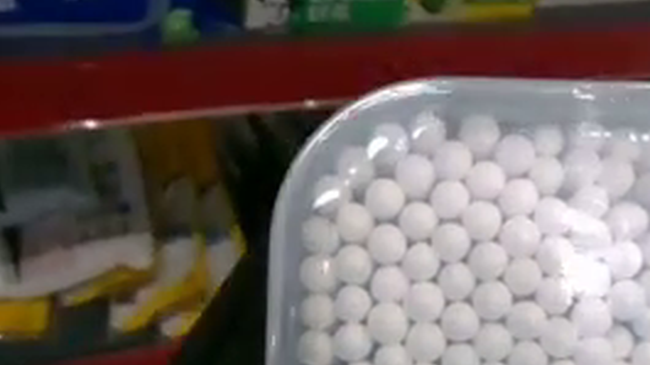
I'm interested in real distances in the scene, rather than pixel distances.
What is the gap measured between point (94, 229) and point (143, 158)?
0.103 m

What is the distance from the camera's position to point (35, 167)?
0.763 meters

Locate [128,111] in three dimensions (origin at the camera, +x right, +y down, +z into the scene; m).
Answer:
(-0.102, -0.036, 0.455)

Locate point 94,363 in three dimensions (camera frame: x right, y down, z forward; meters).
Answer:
(-0.209, 0.168, 0.766)

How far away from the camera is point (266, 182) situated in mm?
848

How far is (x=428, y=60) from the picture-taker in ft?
1.633

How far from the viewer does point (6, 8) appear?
15.65 inches

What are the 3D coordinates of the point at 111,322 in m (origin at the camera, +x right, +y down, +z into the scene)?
(-0.197, 0.133, 0.781)

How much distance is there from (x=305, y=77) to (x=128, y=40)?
3.87 inches

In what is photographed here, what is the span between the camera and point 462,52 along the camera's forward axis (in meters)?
0.503

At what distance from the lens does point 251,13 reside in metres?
0.448

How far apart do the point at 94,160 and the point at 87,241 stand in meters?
0.081

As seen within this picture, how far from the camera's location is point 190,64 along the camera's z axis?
450 mm

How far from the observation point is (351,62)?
483 millimetres

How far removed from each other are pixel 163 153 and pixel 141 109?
39.0 cm

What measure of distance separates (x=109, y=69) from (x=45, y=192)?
34.9cm

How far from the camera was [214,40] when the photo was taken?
45.2 cm
